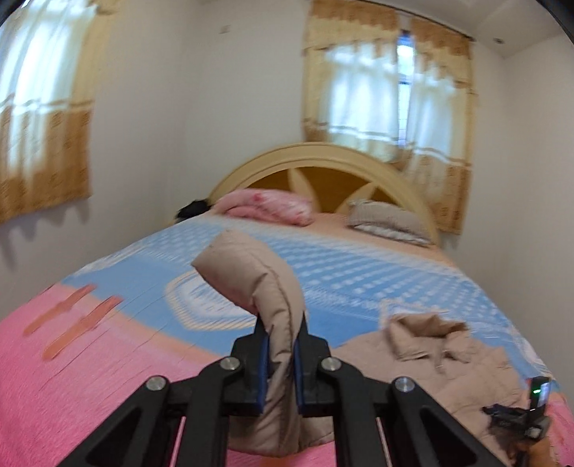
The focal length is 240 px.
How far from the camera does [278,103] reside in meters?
1.71

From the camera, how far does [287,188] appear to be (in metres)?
1.79

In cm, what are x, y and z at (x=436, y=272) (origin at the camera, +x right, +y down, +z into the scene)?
(69.9, 16.3, 96.5)

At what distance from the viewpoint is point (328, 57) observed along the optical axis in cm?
153.1

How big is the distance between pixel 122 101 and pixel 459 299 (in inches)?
83.80

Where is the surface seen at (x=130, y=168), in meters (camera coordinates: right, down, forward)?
(-1.104, -0.492, 1.431)

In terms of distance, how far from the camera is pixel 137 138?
1419 mm

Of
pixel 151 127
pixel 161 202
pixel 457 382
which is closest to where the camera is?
pixel 457 382

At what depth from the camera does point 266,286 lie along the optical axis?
10.6cm

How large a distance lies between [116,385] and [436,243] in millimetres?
1982

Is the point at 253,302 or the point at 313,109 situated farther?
the point at 313,109

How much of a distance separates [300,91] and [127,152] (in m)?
1.35

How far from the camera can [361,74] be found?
1532 millimetres

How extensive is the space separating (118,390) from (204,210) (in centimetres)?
156.1

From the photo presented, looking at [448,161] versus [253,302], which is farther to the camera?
[448,161]

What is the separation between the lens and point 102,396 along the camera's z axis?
0.21m

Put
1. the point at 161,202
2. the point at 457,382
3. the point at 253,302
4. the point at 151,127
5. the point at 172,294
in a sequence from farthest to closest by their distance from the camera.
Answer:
1. the point at 161,202
2. the point at 151,127
3. the point at 172,294
4. the point at 457,382
5. the point at 253,302

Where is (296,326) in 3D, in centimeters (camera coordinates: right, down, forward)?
(0.4, 3.9, 9.7)

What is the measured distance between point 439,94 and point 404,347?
6.503ft

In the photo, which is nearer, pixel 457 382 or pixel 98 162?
pixel 457 382

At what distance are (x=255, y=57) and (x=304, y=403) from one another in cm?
222.2

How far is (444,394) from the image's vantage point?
0.28 meters

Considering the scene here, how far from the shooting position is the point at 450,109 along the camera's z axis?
1437 mm
